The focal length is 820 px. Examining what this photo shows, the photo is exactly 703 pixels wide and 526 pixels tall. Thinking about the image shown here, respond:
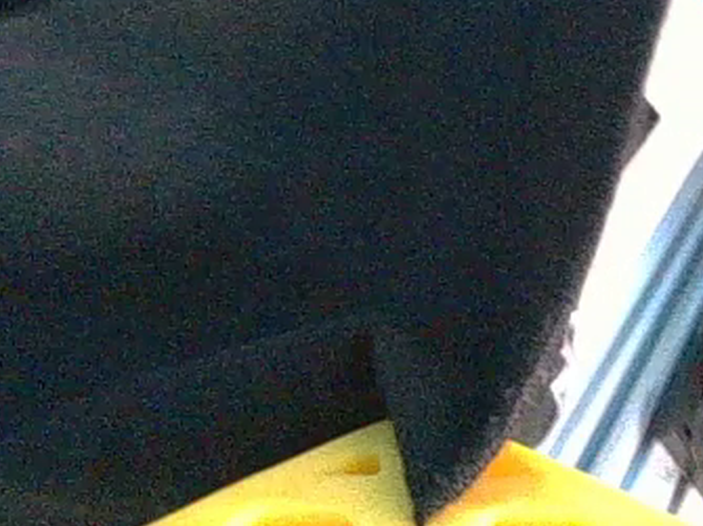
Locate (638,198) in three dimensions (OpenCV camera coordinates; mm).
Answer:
(169, -38, 468)

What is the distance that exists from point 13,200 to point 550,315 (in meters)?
0.118

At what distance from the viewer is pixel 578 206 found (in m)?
0.081

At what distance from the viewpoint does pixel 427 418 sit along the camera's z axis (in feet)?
0.270

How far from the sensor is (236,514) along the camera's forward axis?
0.241ft

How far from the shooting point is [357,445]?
0.281ft

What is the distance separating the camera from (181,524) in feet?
0.235

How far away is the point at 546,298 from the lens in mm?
81

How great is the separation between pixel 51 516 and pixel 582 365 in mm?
298

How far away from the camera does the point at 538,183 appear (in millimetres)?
88

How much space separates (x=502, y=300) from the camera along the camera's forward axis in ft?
0.288

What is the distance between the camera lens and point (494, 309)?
0.291 ft

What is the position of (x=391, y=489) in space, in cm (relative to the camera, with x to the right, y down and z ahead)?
(0.4, 2.0, 7.7)

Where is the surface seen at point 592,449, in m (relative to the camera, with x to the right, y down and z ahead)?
(0.110, 0.085, 0.377)
